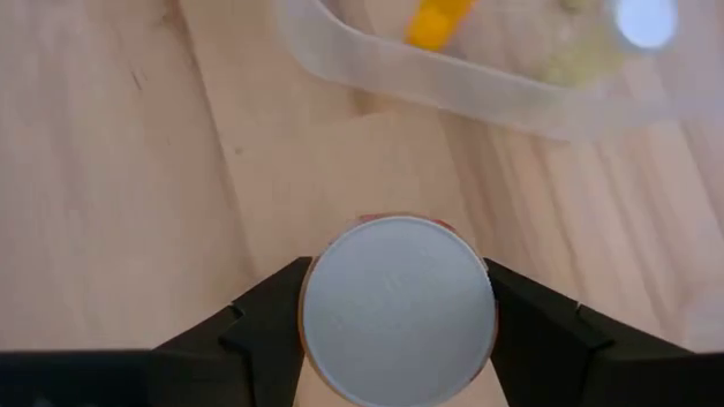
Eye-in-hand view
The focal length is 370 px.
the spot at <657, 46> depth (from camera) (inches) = 5.8
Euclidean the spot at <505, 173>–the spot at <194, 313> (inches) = 6.8
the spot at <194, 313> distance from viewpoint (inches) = 6.9
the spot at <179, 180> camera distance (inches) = 7.2
